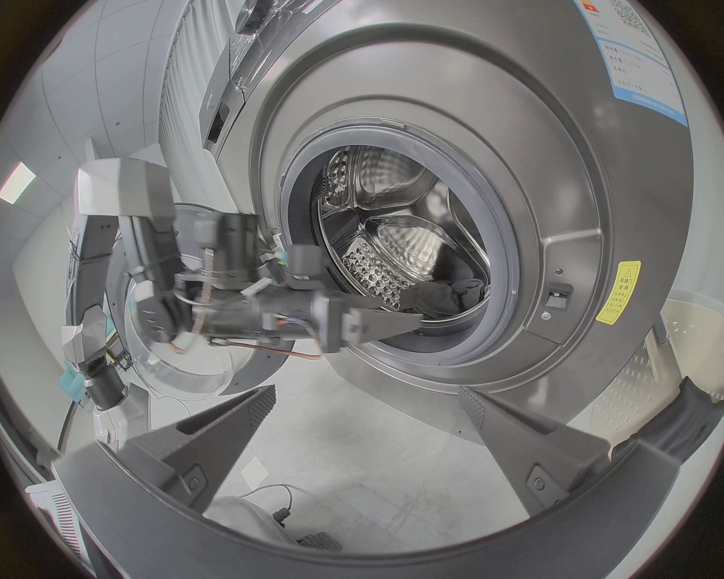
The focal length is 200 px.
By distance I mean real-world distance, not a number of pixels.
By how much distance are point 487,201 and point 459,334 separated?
0.635 feet

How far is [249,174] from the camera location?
0.25 m

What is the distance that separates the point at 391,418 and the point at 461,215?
0.55 metres

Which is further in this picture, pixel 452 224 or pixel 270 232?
pixel 452 224

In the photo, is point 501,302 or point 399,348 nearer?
point 501,302

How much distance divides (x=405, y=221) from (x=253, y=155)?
37.4 centimetres

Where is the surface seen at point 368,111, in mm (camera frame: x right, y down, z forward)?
(4, -136, 118)

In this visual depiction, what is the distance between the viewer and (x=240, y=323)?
16.1cm

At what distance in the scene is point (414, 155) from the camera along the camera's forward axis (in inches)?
4.74

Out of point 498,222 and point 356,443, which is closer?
point 498,222

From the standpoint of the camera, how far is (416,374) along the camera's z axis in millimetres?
307

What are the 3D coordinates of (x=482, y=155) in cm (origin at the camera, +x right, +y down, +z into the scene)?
(7.6, -8.5, 9.7)

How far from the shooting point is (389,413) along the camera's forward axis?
1.656ft

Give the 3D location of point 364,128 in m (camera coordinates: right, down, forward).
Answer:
(0.001, -0.125, 0.126)

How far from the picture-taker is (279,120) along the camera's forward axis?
0.539ft

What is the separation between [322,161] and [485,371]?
31.4cm

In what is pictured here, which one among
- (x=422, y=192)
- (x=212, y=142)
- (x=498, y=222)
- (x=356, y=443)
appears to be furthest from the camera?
(x=356, y=443)

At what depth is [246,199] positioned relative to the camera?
30.4 cm

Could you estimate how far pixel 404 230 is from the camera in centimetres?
50.5

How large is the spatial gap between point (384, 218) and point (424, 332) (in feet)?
1.12

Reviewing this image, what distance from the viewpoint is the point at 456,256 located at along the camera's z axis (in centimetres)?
46.2

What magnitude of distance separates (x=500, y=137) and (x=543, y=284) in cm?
10.9

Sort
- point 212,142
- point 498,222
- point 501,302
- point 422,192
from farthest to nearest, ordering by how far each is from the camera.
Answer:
point 422,192 > point 212,142 > point 501,302 > point 498,222
